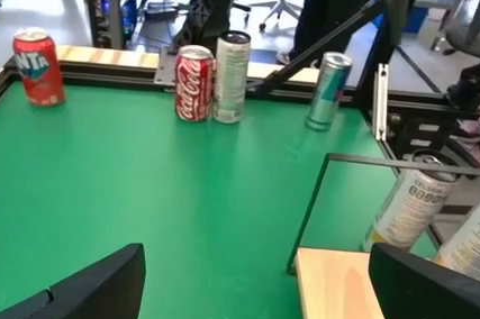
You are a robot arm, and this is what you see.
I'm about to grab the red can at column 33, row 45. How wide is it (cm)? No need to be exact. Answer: My estimate is 6 centimetres.
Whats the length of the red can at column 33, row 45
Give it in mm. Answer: Roughly 129 millimetres at its longest.
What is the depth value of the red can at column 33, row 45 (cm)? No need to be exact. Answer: Approximately 59 centimetres.
